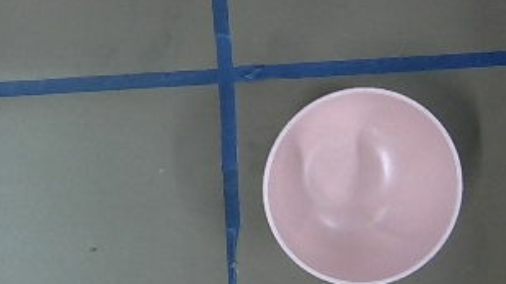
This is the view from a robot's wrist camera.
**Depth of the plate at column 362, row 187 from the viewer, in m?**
From the lens, the plate at column 362, row 187 is about 0.507 metres away.

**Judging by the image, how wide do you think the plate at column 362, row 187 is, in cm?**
Side to side, the width of the plate at column 362, row 187 is about 12.1 centimetres.

